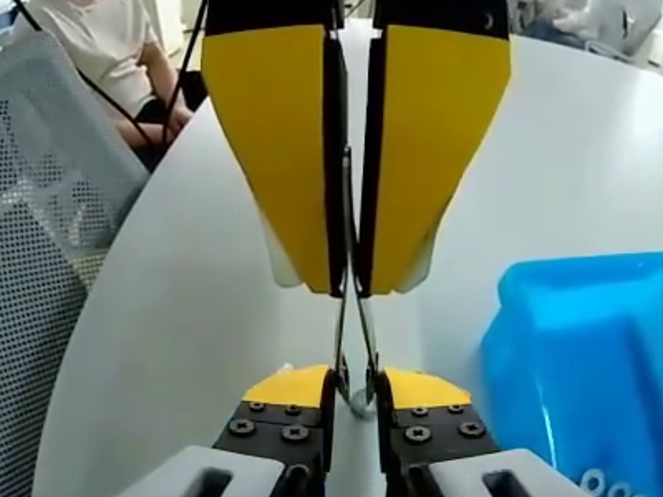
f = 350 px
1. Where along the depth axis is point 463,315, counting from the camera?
6.6in
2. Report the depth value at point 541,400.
3.6in
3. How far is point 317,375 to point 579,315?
5.3in
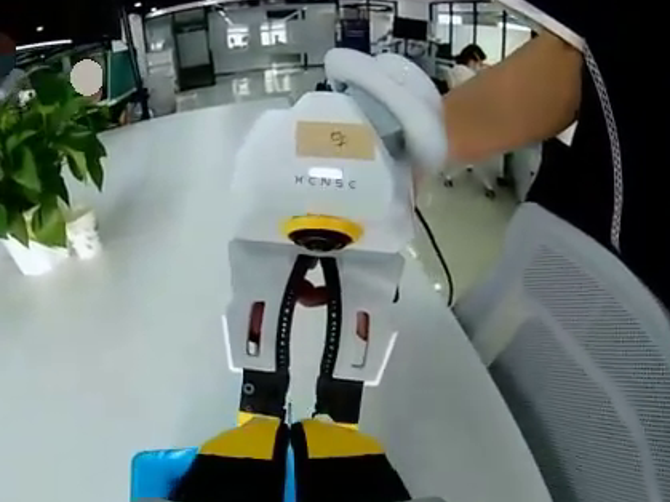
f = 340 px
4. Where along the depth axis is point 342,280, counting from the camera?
6.3in
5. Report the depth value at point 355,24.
183.8in
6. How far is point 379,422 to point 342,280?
7.4in
